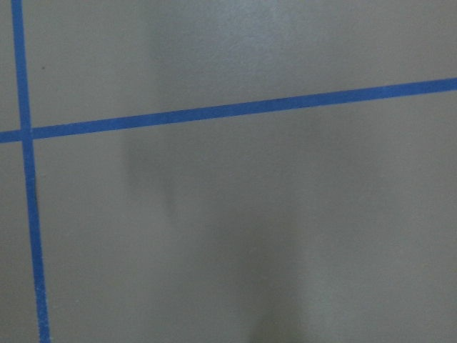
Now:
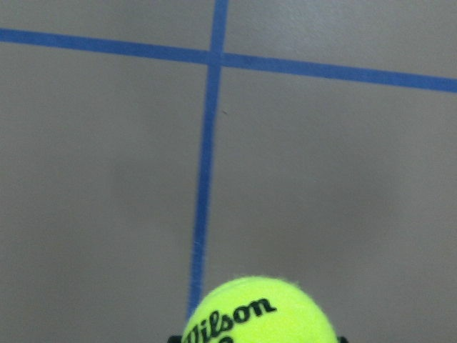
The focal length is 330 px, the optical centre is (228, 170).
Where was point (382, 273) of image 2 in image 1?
[203, 287]
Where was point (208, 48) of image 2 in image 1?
[18, 128]
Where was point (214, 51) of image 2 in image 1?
[24, 129]
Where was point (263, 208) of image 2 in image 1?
[93, 253]
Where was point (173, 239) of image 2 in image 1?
[27, 295]
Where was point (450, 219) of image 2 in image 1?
[250, 228]
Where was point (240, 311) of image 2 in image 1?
out of view
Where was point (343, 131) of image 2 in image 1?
[144, 174]
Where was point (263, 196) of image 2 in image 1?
[91, 243]
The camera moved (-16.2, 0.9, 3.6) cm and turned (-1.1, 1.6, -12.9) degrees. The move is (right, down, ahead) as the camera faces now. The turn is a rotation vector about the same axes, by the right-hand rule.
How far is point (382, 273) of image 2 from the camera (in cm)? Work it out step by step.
In image 1: (203, 287)
Lens distortion: small
With the camera's turn undone = (203, 287) rotated by (1.1, -1.6, 12.9) degrees = (169, 271)
Parallax in x = 169 - 382 = -213 px
Pixels from centre = 169 - 228 = -59 px
Depth = (focal length * move right - pixels from centre * move ahead) / parallax = (330 * (-16.2) - (-59) * 3.6) / (-213) = (-5346 - (-212.4)) / (-213) = -5133.6 / (-213) = 24.1 cm
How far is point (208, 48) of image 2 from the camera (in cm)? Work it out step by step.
In image 1: (18, 128)
Lens distortion: small
With the camera's turn undone = (18, 128) rotated by (1.1, -1.6, 12.9) degrees = (20, 73)
Parallax in x = 20 - 208 = -188 px
Pixels from centre = 20 - 228 = -208 px
Depth = (focal length * move right - pixels from centre * move ahead) / parallax = (330 * (-16.2) - (-208) * 3.6) / (-188) = (-5346 - (-748.8)) / (-188) = -4597.2 / (-188) = 24.5 cm
